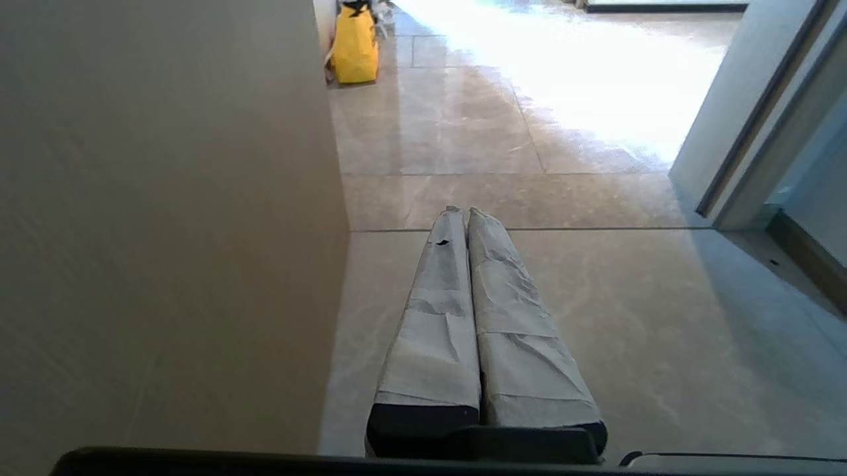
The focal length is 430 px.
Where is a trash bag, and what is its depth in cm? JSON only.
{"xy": [354, 48], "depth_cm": 164.6}
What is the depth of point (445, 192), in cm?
123.5
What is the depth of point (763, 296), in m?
0.958
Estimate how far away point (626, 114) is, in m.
1.581
